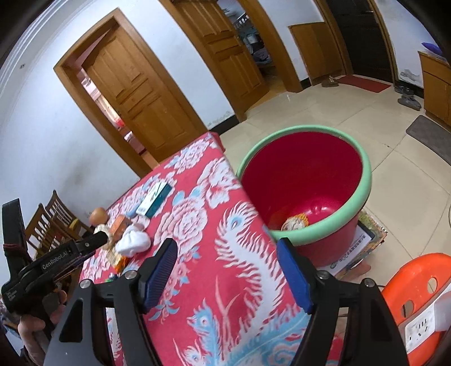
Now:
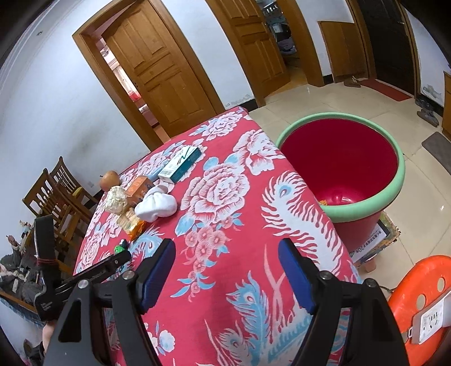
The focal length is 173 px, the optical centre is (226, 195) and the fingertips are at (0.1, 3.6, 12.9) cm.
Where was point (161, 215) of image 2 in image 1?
[138, 251]
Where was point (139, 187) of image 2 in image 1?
[119, 226]
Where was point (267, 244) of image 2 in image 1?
[218, 275]
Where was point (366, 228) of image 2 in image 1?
[344, 237]
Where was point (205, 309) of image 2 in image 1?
[173, 330]
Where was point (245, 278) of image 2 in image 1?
[201, 305]
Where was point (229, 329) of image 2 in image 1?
[190, 347]
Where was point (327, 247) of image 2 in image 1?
[271, 276]
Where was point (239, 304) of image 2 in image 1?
[197, 326]
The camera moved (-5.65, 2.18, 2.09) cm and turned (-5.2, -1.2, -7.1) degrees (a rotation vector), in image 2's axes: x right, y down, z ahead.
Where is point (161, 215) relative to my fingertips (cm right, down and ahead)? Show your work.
Match in image 1: (138, 251)
Lens distortion: too large to triangulate
Depth by eye ≈ 24.2 cm
Right of the camera ≈ -9.5 cm
Down from the camera ≈ 2.9 cm
Offset = (right, down, depth) - fingertips = (-9.5, 2.9, 24.2) - (0.1, 3.6, 12.9) = (-9.6, -0.7, 11.3) cm
Between the fingers? no
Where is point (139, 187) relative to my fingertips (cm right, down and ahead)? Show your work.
Match in image 1: (119, 226)
Lens distortion: too large to triangulate
Depth by eye ≈ 28.2 cm
Right of the camera ≈ -15.5 cm
Down from the camera ≈ -1.4 cm
Offset = (right, down, depth) - fingertips = (-15.5, -1.4, 28.2) - (0.1, 3.6, 12.9) = (-15.6, -5.0, 15.3) cm
Between the fingers? no
